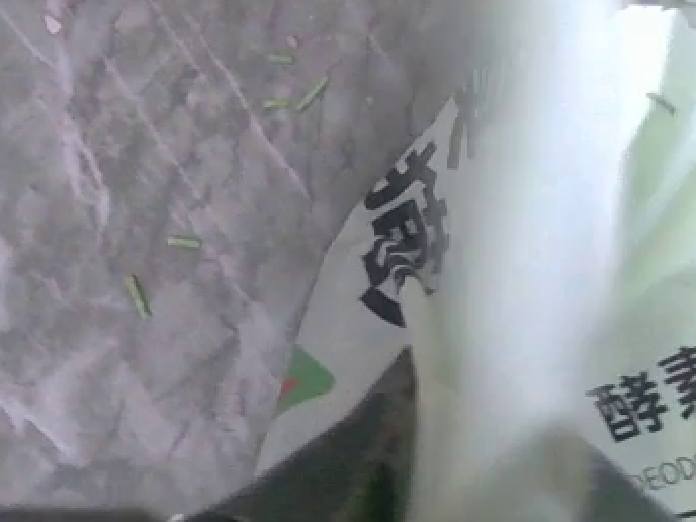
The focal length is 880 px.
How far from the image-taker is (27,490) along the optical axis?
18.1cm

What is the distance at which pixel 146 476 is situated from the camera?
0.189m

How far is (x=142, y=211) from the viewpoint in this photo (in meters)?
0.188

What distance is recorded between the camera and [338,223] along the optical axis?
7.98 inches

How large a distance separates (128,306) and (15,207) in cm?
2.8

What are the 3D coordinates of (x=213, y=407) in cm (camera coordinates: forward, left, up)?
(19.3, 2.7, -3.1)

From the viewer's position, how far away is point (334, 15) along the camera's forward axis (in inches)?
7.94

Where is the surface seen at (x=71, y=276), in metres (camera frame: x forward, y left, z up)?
(0.184, 0.053, -0.003)

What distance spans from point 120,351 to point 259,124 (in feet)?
0.182

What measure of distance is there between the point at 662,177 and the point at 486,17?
104 mm

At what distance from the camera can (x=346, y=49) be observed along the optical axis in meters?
0.203

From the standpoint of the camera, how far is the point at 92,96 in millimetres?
185

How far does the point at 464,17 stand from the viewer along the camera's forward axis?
213mm

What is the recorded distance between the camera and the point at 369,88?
0.672 ft

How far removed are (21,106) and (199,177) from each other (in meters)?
0.035

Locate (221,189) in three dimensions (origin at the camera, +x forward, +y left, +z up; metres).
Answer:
(0.194, 0.026, 0.015)
